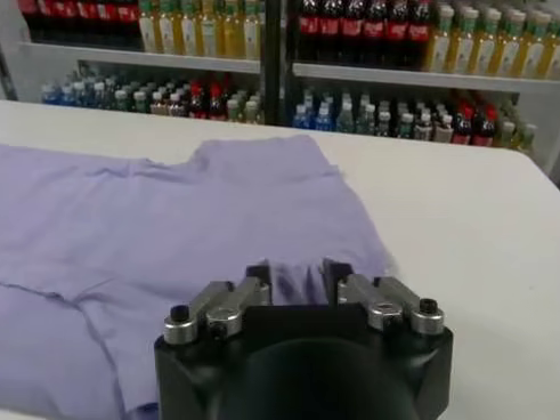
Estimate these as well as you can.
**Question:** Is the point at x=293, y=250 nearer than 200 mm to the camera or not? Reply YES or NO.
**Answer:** NO

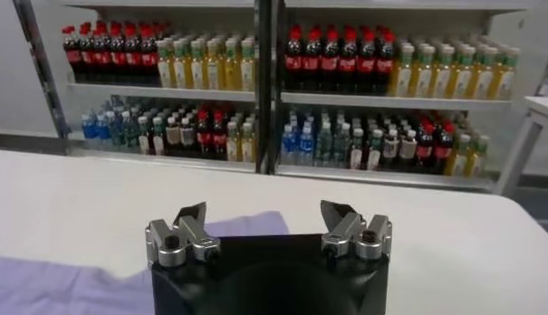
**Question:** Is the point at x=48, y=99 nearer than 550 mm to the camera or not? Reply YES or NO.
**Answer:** NO

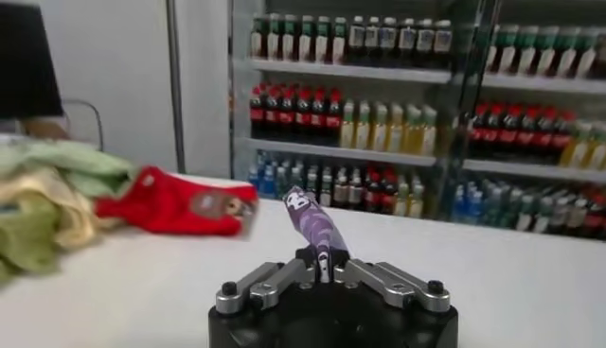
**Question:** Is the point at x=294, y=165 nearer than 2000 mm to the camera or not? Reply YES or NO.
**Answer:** YES

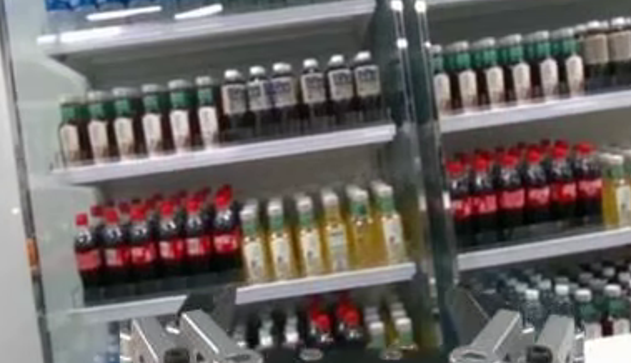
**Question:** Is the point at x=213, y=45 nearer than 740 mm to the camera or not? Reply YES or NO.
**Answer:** NO

